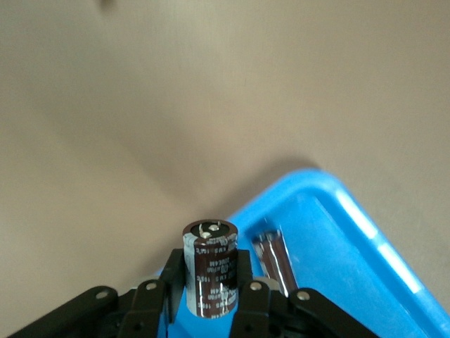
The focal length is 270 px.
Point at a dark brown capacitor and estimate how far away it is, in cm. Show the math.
Pixel: (210, 271)
Opposite edges: (210, 219), (211, 318)
Span in pixels = sqrt((211 - 210)**2 + (318 - 219)**2) = 99 px
Actual span ~ 5.2 cm
Depth = focal length * actual span / span in pixels = 270 * 5.2 / 99 = 14.2 cm
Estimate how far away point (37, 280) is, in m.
0.31
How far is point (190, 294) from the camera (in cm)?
14.8
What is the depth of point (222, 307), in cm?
14.5
